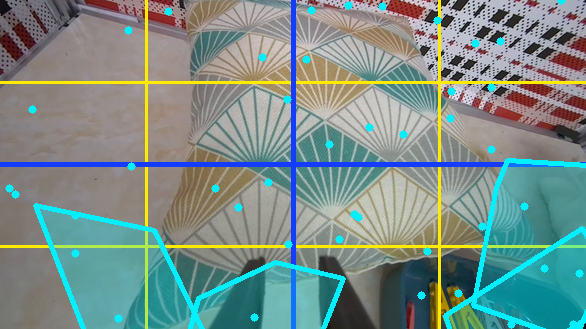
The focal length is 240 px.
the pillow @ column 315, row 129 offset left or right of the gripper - 2.4 cm to the right
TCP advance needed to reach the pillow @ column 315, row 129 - 13.5 cm
